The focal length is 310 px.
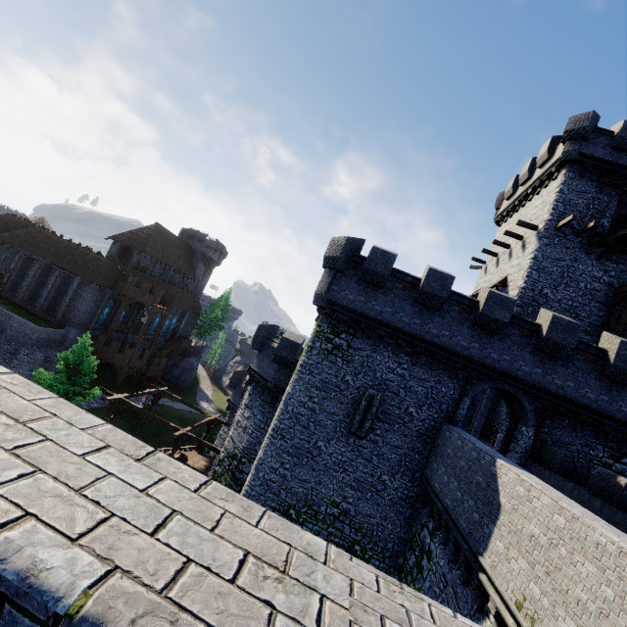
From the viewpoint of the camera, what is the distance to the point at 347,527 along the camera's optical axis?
15305 mm

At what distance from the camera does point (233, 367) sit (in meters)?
75.5

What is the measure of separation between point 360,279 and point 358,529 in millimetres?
12305

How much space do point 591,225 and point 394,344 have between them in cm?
1461

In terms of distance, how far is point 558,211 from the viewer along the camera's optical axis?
20719 millimetres

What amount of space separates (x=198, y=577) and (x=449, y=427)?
1515 centimetres

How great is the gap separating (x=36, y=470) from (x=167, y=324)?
58362 millimetres

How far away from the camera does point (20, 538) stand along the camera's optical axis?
1.05m

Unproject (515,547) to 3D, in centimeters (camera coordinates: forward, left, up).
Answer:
(749, -483, -558)

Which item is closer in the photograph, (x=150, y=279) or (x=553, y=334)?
(x=553, y=334)

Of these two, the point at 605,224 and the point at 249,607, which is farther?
the point at 605,224

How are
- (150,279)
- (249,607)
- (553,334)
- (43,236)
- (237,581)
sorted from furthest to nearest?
(150,279), (43,236), (553,334), (237,581), (249,607)

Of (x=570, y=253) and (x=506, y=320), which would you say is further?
(x=570, y=253)

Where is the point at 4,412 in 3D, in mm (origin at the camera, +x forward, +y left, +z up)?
(1644, 1620, -521)

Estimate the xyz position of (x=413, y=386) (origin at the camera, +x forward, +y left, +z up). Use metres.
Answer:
(15.86, -5.08, -3.69)

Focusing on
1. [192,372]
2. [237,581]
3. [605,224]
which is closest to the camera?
[237,581]

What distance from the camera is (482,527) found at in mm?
8992

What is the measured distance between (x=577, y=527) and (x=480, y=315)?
10216 mm

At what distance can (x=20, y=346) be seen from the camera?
31.9 m

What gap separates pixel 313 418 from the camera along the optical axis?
16.2 metres

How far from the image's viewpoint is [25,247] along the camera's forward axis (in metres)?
38.7

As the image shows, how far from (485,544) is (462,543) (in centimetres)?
145

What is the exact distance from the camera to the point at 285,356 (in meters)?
20.1
